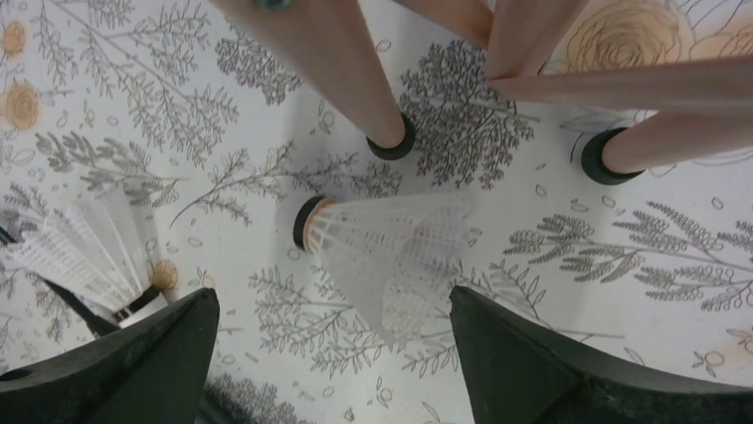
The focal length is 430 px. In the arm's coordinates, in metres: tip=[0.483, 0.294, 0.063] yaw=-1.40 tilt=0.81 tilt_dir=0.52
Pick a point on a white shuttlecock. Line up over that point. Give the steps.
White shuttlecock: at (84, 251)
Going straight down, the gripper lands at: (375, 268)
Offset right in the image ≈ -0.132 m
Offset up in the image ≈ 0.009 m
Image right, in the arm's axes = (cos(yaw), sin(yaw)) = (cos(-1.40), sin(-1.40)) = (0.170, -0.985)
Image up, in the arm's axes = (-sin(yaw), cos(yaw)) = (0.985, 0.170)
Move = offset right × image right + offset up × image up = -0.132 × (0.170, -0.985) + 0.009 × (0.985, 0.170) = (-0.014, 0.132) m
New position = tip + move = (0.483, 0.294) + (-0.014, 0.132) = (0.469, 0.426) m
Length of the move = √((-0.014)² + 0.132²) = 0.133 m
Lined up before moving (within 0.02 m)? 0.133 ≥ 0.02, so no
